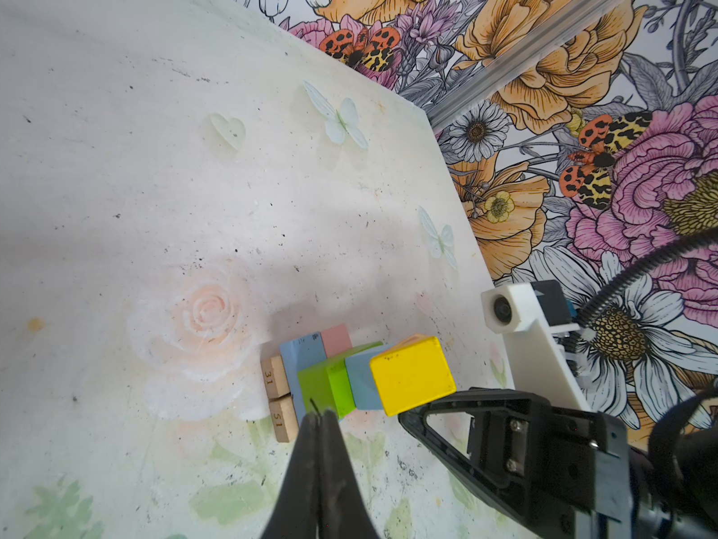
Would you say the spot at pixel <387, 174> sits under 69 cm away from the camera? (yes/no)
Yes.
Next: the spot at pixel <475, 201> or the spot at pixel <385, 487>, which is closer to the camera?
The spot at pixel <385, 487>.
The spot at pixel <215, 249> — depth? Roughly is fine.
That's 21 cm.
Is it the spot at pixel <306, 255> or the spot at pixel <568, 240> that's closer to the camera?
the spot at pixel <306, 255>
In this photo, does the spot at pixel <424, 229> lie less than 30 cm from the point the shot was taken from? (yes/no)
No.
